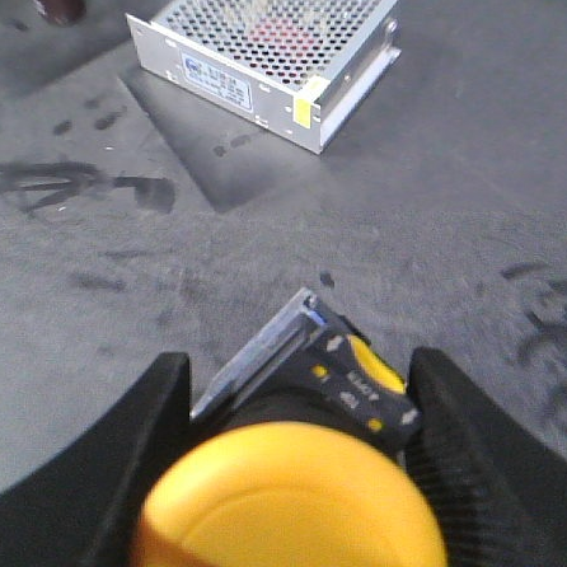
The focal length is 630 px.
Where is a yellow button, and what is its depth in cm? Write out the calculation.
Pixel: (369, 360)
Edge pixels: (351, 344), (402, 393)
Size in the image = sqrt((402 - 351)^2 + (393 - 344)^2) = 71 px
Physical size: about 1.2 cm
Depth = focal length * physical size / size in the image = 630 * 1.2 / 71 = 10.6 cm
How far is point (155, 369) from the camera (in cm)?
11.3
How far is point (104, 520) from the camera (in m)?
0.07
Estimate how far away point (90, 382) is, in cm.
28.6
